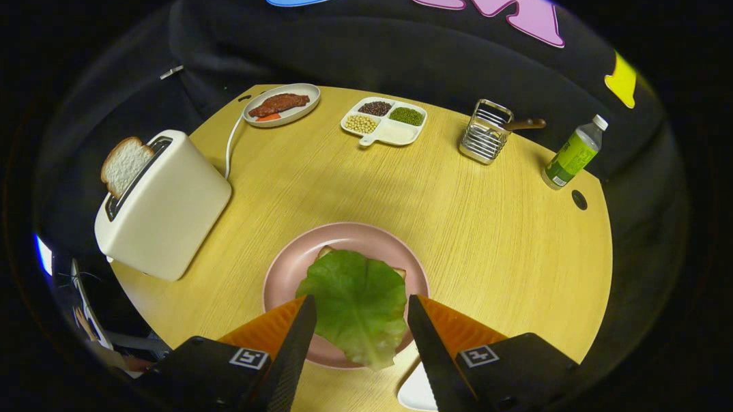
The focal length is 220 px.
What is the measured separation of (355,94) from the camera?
0.533 meters

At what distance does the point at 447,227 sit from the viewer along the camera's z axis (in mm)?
308

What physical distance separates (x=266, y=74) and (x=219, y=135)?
0.358 m

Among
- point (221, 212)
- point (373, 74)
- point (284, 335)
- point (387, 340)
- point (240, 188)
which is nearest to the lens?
point (284, 335)

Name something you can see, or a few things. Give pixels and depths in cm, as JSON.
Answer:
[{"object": "table", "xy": [508, 233], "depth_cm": 29.5}]

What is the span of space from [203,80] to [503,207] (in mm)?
1150

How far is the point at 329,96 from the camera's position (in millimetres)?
532

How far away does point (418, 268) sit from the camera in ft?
0.809

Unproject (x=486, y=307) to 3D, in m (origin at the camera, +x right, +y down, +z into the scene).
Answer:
(0.161, 0.152, 0.237)

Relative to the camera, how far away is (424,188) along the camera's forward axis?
347mm

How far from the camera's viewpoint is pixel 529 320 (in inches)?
8.43

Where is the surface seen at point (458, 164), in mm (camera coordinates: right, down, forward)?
(166, -87, 375)

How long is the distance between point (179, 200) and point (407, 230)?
32.7 cm

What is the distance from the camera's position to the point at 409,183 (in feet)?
1.164

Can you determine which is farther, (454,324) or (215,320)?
(215,320)

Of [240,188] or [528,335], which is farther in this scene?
[240,188]

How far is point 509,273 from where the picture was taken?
26.0cm

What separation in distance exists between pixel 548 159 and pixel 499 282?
1.255 ft
